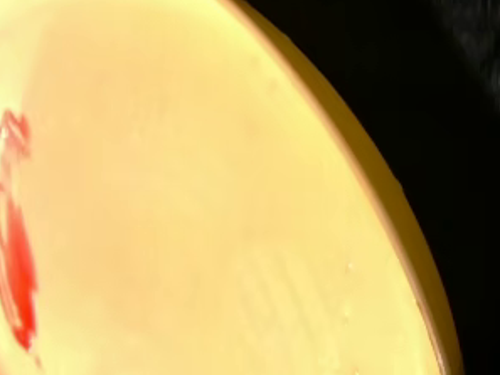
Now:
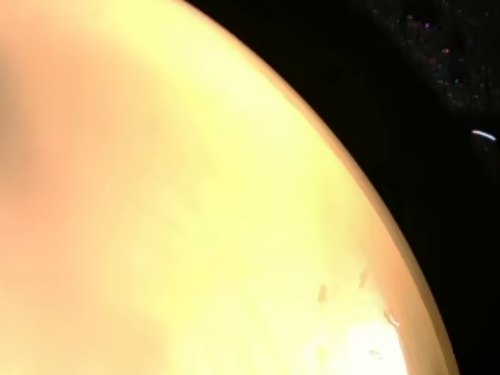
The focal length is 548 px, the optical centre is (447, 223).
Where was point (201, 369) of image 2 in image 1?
[202, 327]
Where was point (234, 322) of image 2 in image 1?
[216, 287]
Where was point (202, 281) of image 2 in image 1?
[187, 253]
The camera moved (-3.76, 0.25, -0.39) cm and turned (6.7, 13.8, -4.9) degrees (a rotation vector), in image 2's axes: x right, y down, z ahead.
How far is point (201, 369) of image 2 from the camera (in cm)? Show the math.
Same point in image 1: (202, 327)
Lens distortion: small
Corrected for the turn = (202, 327) rotated by (-6.7, -13.8, 4.9) degrees = (-4, 386)
Parallax in x = -4 − 201 = -205 px
Pixels from centre = -4 − 447 = -451 px
Depth = (focal length × move right − pixels from centre × move ahead) / parallax = (548 × (-3.76) − (-451) × (-0.39)) / (-205) = (-2060.48 − 175.89) / (-205) = -2236.37 / (-205) = 10.9 cm
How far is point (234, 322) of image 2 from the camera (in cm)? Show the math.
Same point in image 1: (216, 287)
Lens distortion: small
Corrected for the turn = (216, 287) rotated by (-6.7, -13.8, 4.9) degrees = (23, 338)
Parallax in x = 23 − 234 = -211 px
Pixels from centre = 23 − 447 = -424 px
Depth = (focal length × move right − pixels from centre × move ahead) / parallax = (548 × (-3.76) − (-424) × (-0.39)) / (-211) = (-2060.48 − 165.36) / (-211) = -2225.84 / (-211) = 10.5 cm
